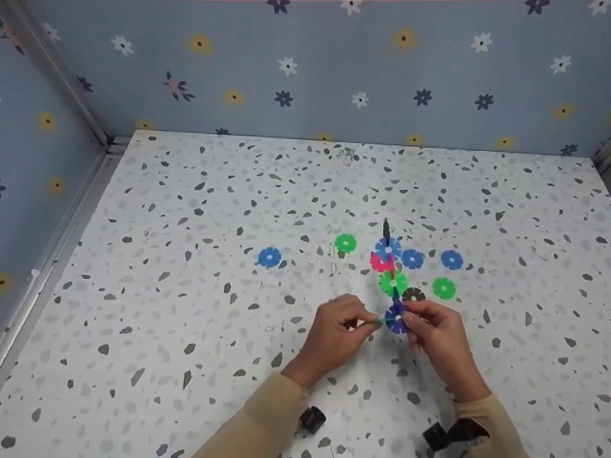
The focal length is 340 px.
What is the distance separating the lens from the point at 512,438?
374 millimetres

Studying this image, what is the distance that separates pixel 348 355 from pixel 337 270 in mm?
194

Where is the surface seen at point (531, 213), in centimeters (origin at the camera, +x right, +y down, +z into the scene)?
(48.4, -3.5, 67.6)

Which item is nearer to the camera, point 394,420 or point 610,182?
point 394,420

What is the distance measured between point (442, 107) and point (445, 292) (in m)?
0.400

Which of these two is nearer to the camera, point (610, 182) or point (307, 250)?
point (307, 250)

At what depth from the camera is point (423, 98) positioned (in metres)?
0.694

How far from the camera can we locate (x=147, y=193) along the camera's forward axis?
727 millimetres

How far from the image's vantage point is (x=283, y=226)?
67.1cm

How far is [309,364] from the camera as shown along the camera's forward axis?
0.441m

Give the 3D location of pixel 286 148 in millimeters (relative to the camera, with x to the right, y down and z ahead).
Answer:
(-43, -189, 792)

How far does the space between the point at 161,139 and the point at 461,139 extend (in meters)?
0.701

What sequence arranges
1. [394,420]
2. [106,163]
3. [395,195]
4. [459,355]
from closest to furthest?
[459,355] → [394,420] → [395,195] → [106,163]

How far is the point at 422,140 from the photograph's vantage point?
0.779 m

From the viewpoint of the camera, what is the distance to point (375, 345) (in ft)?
1.768

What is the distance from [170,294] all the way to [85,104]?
19.16 inches

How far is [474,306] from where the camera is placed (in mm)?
569

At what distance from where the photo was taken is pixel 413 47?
0.618 m

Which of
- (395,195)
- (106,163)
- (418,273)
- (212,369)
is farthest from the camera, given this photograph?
(106,163)

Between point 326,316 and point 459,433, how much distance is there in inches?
8.51

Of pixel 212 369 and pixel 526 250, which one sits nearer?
pixel 212 369

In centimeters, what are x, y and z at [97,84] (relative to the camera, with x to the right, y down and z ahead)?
(-43.1, -30.1, 74.8)

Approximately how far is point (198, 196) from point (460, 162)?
1.951ft
